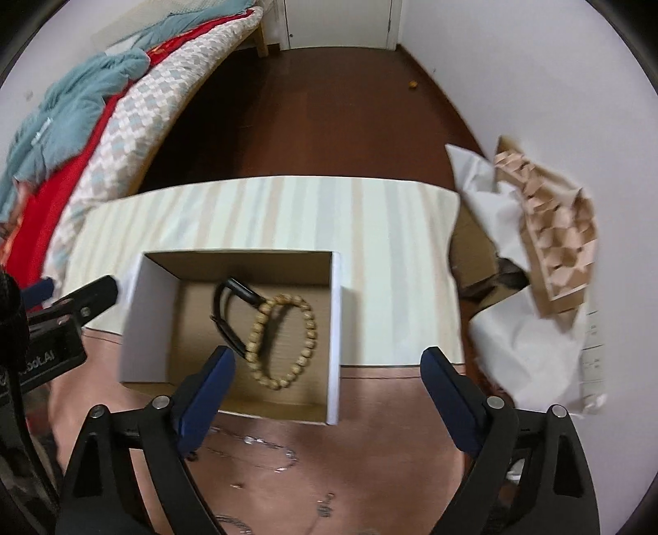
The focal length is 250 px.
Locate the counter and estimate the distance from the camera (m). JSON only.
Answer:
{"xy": [370, 412], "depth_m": 0.206}

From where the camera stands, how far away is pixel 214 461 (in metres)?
0.186

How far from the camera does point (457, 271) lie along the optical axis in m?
0.644

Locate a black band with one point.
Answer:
(230,325)

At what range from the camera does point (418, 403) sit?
8.13 inches

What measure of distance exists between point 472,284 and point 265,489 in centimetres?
62.2

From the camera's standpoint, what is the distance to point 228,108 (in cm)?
106.3

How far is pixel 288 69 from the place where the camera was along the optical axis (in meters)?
1.224

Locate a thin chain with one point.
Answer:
(263, 447)

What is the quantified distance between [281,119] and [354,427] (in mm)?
1216

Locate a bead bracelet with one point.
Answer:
(311, 329)

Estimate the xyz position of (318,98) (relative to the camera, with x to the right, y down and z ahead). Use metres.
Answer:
(-0.047, -0.936, 1.064)

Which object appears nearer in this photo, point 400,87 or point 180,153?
point 180,153

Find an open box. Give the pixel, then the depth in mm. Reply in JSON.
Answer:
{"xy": [130, 313], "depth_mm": 170}

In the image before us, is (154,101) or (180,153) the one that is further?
(180,153)

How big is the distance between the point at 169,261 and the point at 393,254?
0.224m

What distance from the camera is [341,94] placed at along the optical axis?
1.078 meters

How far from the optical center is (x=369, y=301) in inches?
9.52

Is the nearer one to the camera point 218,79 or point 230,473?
point 230,473

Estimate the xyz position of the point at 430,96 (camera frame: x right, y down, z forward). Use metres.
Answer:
(0.598, -1.063, 1.097)

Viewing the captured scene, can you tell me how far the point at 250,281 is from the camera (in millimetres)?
236

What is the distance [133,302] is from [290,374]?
0.155 metres
